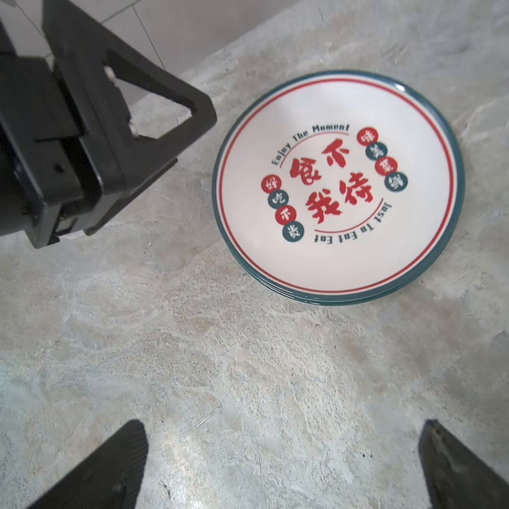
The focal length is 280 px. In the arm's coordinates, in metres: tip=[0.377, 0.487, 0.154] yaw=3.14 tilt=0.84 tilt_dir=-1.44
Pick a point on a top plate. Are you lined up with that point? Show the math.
Top plate: at (339, 177)
Where the gripper would land if lowered straight down: (296, 411)
Offset right in the image ≈ 0.045 m
Offset up in the image ≈ 0.176 m
Image right, in the arm's axes = (cos(yaw), sin(yaw)) = (cos(3.14), sin(3.14)) = (-1.000, 0.002)
Image up, in the arm's axes = (-sin(yaw), cos(yaw)) = (-0.002, -1.000)
Move = offset right · image right + offset up · image up = 0.045 · (-1.000, 0.002) + 0.176 · (-0.002, -1.000) = (-0.045, -0.176) m
Goal = tip + move = (0.377, 0.487) + (-0.045, -0.176) = (0.332, 0.311) m
Length of the move = √((-0.045)² + (-0.176)²) = 0.182 m
Lined up (within 0.02 m)? 0.182 ≥ 0.02, so no
